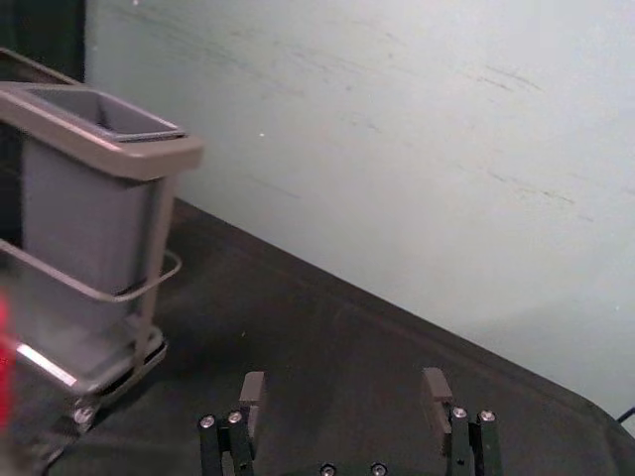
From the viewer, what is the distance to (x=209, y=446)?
126mm

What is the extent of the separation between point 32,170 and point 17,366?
12.6 centimetres

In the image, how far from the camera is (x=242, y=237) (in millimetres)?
466

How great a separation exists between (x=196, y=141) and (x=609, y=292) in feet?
2.346

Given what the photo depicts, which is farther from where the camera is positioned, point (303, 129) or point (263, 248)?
point (303, 129)

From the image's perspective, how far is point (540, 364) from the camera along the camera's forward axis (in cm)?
72.4

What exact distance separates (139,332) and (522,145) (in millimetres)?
609

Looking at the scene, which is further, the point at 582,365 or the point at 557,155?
the point at 582,365

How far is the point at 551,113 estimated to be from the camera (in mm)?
586

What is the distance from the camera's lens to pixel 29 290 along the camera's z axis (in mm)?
233

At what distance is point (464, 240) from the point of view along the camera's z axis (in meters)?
0.693

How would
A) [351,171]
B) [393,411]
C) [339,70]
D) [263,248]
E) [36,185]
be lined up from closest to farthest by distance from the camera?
[36,185]
[393,411]
[263,248]
[339,70]
[351,171]

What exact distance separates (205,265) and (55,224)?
0.646ft

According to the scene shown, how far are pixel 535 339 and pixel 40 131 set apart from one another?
78.7 cm

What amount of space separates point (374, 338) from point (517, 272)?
419 millimetres

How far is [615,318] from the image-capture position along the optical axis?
0.653 metres

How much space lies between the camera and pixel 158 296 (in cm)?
33.8

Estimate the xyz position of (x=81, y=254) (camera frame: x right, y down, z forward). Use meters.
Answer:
(-0.124, 0.008, 0.204)

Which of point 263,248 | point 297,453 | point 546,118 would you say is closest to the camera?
point 297,453

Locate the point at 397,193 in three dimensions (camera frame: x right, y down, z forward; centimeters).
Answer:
(14.5, -8.1, 70.4)

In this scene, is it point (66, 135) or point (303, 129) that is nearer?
point (66, 135)

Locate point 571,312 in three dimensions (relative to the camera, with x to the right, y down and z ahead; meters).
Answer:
(0.442, 0.129, 0.674)

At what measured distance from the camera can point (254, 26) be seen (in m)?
0.685
